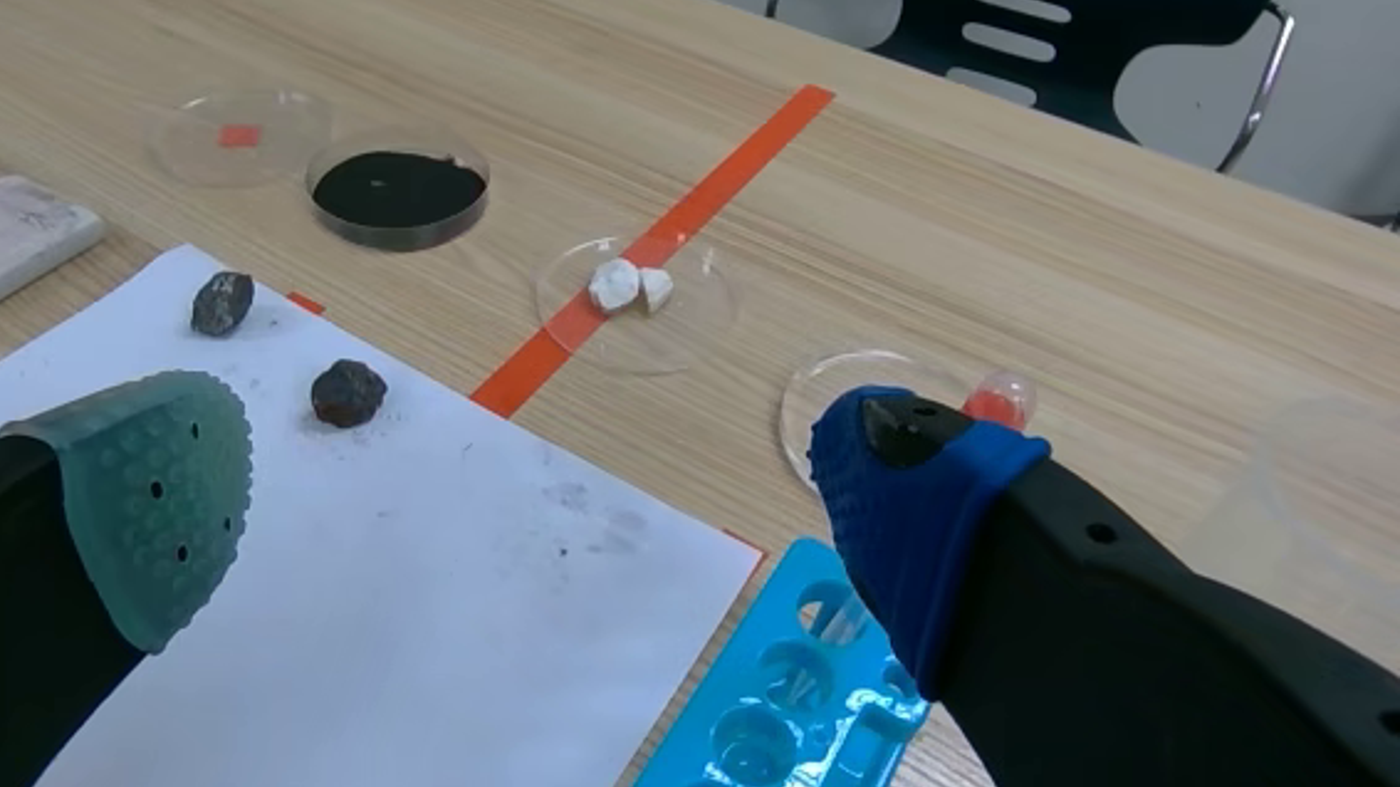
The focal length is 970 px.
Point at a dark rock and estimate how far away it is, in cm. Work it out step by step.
Pixel: (347, 394)
Opposite edges: (318, 376), (374, 413)
Apparent size = √((374 - 318)² + (413 - 376)²) = 67 px
Physical size ≈ 2.5 cm
Depth = focal length · physical size / apparent size = 970 · 2.5 / 67 = 36.2 cm
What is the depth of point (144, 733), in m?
0.29
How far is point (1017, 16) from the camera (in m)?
1.10
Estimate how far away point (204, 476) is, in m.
0.11
